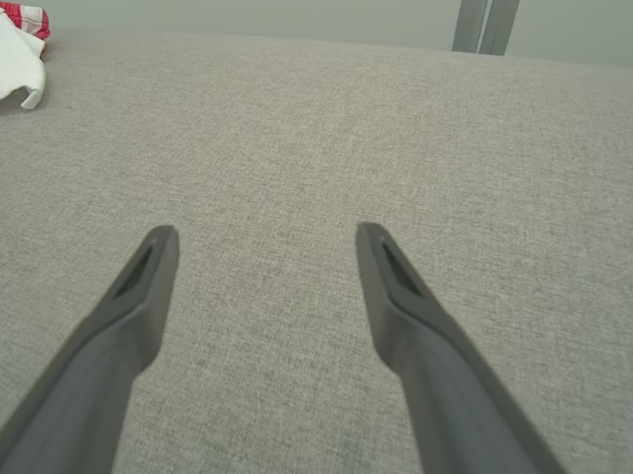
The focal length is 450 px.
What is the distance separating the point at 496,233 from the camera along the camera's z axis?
230 mm

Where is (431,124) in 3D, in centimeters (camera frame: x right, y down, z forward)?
(7.3, -7.3, 29.6)

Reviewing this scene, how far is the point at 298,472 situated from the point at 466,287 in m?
0.104

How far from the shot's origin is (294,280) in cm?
21.0

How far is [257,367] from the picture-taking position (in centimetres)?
18.4

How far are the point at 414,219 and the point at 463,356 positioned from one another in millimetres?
163

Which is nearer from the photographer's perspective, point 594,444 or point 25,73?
point 594,444

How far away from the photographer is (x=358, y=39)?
705 mm

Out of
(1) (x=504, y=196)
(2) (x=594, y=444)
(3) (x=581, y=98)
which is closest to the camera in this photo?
(2) (x=594, y=444)

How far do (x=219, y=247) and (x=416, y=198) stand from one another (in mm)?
106

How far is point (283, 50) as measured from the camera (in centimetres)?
40.2

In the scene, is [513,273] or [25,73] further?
[25,73]

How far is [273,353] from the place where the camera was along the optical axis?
0.616 feet

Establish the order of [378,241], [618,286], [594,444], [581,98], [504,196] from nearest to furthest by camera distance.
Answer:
1. [378,241]
2. [594,444]
3. [618,286]
4. [504,196]
5. [581,98]

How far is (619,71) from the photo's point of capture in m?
0.377

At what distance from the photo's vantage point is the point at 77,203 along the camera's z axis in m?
0.246

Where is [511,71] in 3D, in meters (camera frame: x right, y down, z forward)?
(0.154, -0.132, 0.369)

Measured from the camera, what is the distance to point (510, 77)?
358 millimetres

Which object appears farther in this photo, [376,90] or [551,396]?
[376,90]

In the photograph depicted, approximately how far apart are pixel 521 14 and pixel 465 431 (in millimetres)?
704

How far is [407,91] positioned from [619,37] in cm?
47.1

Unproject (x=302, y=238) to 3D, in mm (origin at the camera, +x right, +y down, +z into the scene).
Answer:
(-7, 1, 226)

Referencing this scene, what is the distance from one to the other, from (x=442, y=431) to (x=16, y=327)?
0.202 metres
